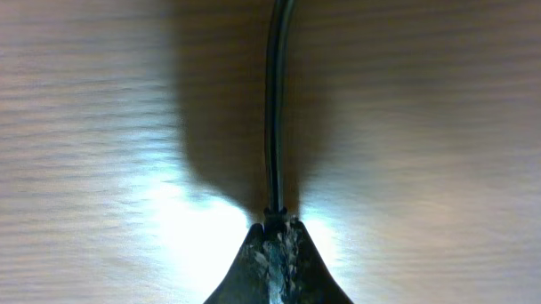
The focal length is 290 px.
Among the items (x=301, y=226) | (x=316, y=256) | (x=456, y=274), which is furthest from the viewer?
(x=456, y=274)

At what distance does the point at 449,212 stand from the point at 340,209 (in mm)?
40

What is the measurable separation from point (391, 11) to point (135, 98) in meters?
0.074

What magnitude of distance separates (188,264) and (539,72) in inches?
5.16

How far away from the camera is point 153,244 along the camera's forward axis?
10.5cm

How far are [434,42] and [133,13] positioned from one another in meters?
0.081

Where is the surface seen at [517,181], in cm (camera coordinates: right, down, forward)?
(8.5, 1.0, 9.8)

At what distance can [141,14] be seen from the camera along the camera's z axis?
0.244 feet

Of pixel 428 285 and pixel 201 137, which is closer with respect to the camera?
pixel 201 137

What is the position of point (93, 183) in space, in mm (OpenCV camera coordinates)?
(-58, 10, 94)

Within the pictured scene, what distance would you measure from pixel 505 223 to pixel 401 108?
6.5cm

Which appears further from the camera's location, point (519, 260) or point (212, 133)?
point (519, 260)

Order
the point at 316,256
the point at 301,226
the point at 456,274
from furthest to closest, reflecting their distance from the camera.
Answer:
the point at 456,274, the point at 301,226, the point at 316,256

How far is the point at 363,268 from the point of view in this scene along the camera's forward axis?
0.370 ft

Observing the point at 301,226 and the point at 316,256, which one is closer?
the point at 316,256

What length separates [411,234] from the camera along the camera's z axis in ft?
0.349

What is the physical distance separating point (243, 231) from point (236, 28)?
6.7cm

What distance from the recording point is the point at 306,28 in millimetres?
76

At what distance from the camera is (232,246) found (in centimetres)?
10.6

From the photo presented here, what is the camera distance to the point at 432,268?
114mm

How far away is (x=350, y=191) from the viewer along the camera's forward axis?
98 millimetres

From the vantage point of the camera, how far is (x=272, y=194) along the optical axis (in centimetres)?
9.5

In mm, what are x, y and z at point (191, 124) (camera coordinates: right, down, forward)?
(-24, -8, 86)
